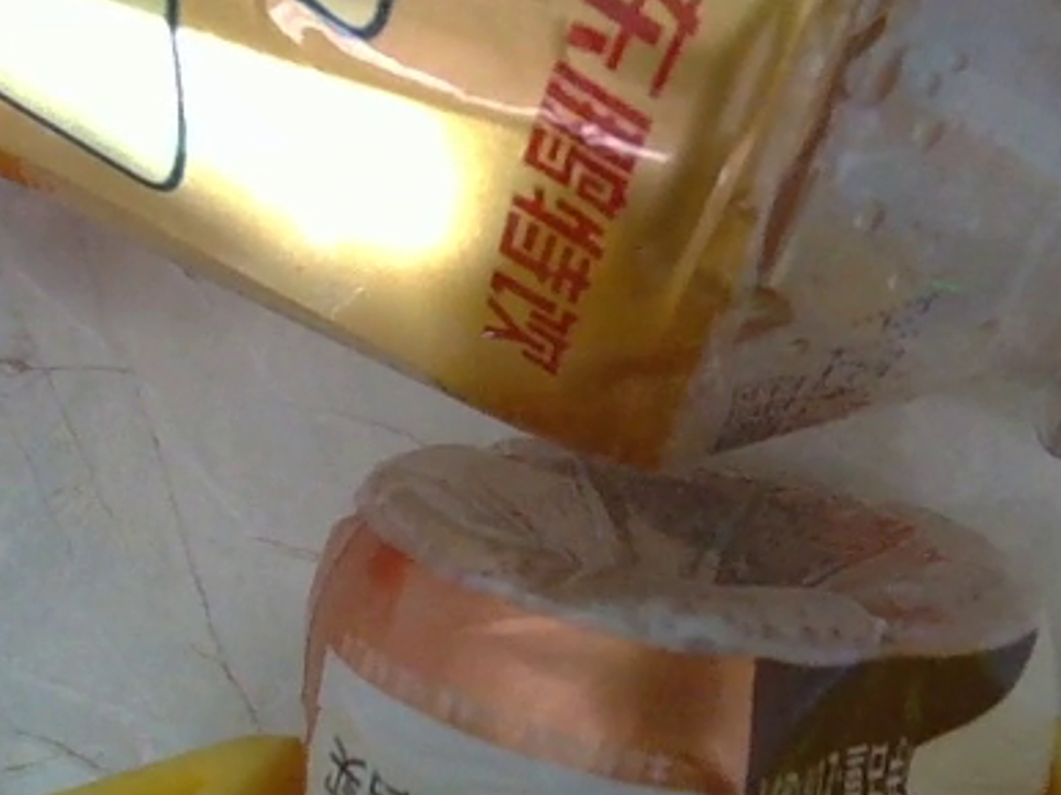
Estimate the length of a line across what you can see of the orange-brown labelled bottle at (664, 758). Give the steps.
True size ≈ 5.1 cm
Edge pixels: (307, 730), (1045, 789)
Size in the image = √((1045 − 307)² + (789 − 730)²) = 740 px
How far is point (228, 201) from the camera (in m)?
0.06
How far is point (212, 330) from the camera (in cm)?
12.1
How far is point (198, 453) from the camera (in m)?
0.12
